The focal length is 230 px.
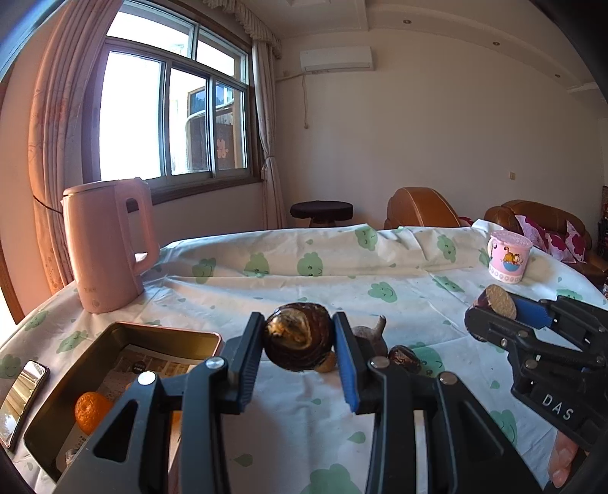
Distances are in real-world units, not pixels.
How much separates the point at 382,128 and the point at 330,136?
1.902ft

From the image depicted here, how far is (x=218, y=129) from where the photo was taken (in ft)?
5.599

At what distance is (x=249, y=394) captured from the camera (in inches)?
2.98

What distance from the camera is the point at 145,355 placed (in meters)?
0.207

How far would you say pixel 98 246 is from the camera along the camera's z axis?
0.269m

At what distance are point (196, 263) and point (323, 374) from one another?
11.86 inches

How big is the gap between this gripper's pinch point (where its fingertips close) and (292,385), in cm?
9.7

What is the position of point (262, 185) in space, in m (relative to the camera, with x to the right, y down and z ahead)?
(-0.360, -0.768, 2.286)

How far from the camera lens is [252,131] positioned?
6.754 feet

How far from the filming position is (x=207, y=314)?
0.299 meters

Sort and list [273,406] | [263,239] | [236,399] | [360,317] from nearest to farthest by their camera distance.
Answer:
1. [236,399]
2. [273,406]
3. [360,317]
4. [263,239]

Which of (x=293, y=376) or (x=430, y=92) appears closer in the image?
(x=293, y=376)

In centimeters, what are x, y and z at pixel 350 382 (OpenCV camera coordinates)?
(1.9, 4.3, 7.2)

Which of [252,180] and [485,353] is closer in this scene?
[485,353]

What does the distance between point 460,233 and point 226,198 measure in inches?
67.03

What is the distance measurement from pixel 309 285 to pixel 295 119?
2.472 meters

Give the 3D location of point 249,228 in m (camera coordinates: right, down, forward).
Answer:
(-0.454, -0.295, 2.141)

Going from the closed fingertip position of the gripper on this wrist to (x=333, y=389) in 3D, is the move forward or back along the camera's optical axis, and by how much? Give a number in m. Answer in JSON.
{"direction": "forward", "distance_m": 0.052}

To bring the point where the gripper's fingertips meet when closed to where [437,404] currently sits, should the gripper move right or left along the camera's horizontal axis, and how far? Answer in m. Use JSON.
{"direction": "right", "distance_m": 0.047}

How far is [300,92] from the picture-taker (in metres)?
2.108

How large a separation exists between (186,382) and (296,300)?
26.5 cm

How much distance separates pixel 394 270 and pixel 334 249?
0.379 feet

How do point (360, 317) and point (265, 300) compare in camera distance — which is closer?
point (360, 317)

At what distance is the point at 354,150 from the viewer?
2.209 metres

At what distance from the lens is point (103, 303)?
11.10 inches

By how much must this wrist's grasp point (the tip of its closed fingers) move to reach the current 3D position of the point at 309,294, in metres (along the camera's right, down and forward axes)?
(0.018, 0.016, 0.208)

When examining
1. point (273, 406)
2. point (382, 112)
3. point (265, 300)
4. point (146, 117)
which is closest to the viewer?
point (273, 406)
